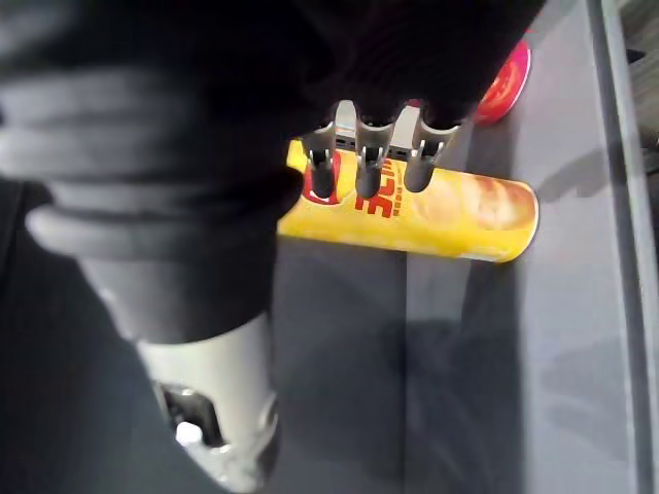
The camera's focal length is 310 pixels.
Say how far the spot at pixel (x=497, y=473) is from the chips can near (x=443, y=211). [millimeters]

214 mm

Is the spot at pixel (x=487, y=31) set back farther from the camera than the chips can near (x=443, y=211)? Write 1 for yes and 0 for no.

0

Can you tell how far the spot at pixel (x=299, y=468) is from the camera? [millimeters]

350 mm

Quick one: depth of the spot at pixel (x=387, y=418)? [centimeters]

38.1 cm

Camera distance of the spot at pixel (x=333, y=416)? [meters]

0.364 m

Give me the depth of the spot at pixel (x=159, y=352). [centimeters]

6.7 cm

